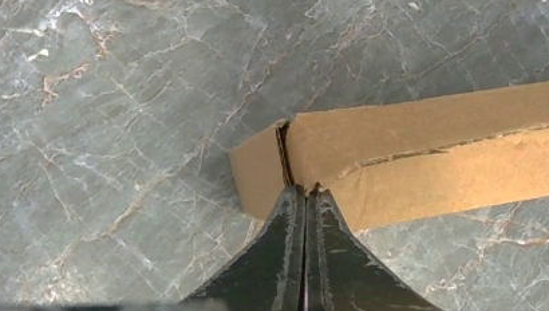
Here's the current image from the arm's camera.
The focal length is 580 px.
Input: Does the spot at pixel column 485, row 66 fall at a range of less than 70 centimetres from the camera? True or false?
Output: True.
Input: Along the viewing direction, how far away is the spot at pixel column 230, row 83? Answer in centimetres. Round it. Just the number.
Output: 28
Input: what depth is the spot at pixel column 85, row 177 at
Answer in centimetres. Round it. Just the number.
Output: 27
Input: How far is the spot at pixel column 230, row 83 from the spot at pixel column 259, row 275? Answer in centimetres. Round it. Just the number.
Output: 20
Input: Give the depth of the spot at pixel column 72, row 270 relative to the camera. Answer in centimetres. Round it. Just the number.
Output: 27
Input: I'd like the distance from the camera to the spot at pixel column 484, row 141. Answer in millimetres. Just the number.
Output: 157
